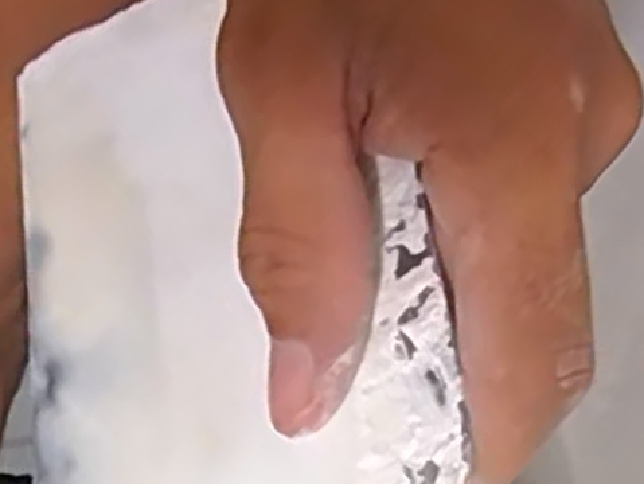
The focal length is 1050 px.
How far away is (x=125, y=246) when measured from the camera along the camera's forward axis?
22.2cm

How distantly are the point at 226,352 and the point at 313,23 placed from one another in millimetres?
62

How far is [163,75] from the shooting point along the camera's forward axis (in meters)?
0.231

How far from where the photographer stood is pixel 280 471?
182 mm

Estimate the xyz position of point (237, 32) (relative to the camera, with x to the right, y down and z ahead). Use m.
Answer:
(-0.014, -0.036, 0.182)

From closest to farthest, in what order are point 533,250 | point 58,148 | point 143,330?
point 533,250 < point 143,330 < point 58,148

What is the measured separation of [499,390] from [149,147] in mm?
101

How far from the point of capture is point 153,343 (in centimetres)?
20.8

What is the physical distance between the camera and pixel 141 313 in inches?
8.38

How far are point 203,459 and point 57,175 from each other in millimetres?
81

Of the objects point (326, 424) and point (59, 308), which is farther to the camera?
point (59, 308)

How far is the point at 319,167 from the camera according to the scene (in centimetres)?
17.6

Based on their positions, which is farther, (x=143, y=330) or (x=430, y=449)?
(x=143, y=330)

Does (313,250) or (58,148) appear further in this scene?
(58,148)

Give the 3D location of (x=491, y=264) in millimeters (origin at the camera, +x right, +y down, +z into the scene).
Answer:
(26, 3, 158)

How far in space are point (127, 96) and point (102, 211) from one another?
0.086ft

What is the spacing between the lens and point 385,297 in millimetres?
186

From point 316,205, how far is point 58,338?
0.253 feet

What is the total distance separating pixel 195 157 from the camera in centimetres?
22.0

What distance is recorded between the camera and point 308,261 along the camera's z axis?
6.85 inches

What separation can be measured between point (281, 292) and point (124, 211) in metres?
0.062

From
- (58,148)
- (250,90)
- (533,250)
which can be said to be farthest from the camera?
(58,148)

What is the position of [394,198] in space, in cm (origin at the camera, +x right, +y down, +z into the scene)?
(1.3, -0.8, 19.2)
